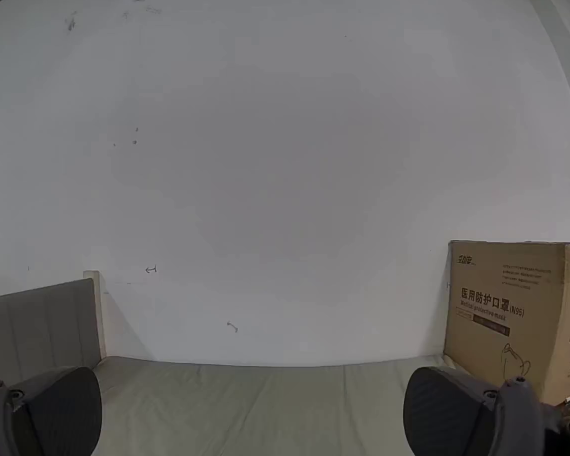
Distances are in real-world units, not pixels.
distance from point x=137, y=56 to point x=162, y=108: 35.6 cm
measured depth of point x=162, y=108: 108.5 cm
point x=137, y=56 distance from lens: 108.8 cm
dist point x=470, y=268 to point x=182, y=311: 115.7 cm
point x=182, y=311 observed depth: 105.5 cm
